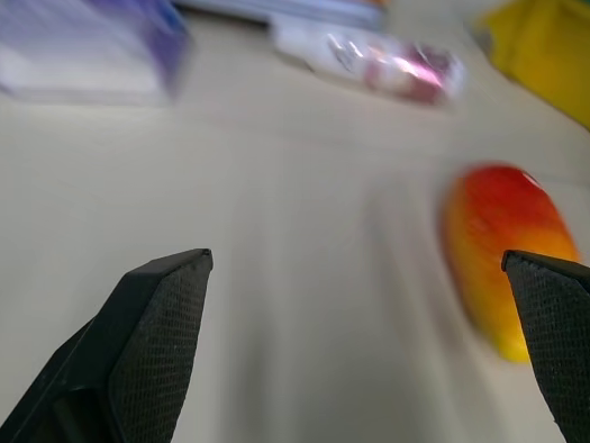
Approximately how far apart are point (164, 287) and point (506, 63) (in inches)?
15.52

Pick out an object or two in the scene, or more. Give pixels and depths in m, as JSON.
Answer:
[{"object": "mango", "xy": [484, 232], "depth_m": 0.193}]

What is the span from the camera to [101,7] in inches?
10.45

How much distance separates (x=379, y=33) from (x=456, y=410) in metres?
0.281

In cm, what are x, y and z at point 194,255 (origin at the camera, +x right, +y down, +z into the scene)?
(-2.1, 0.7, 9.7)

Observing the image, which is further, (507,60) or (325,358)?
(507,60)

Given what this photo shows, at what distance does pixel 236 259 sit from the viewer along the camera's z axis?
212 mm

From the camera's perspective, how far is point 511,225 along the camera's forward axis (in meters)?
0.189

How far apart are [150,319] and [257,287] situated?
0.132 m

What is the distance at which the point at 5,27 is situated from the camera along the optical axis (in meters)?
0.261

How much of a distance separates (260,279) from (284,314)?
0.021m

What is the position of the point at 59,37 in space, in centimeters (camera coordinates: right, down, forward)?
(-13.5, -10.5, 26.2)

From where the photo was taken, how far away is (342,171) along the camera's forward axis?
0.267 m

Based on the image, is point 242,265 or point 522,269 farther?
point 242,265

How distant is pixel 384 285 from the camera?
213 mm

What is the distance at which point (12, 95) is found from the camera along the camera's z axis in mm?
275

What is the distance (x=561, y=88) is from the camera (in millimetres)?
345
